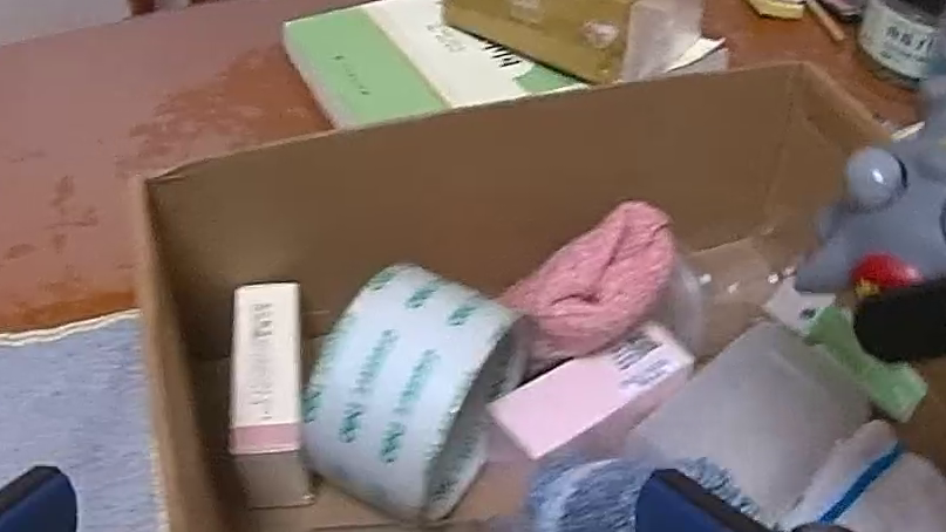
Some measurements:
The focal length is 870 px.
Does the sock at pixel (596, 280) measure more than 72 mm in width?
Nope.
Across the image, toward the sock at pixel (596, 280), which way does the tape roll at pixel (408, 391) need to go? Left or right?
right
To get the tape roll at pixel (408, 391) to the sock at pixel (596, 280), which way does it have to go in the frame: down or up?
up
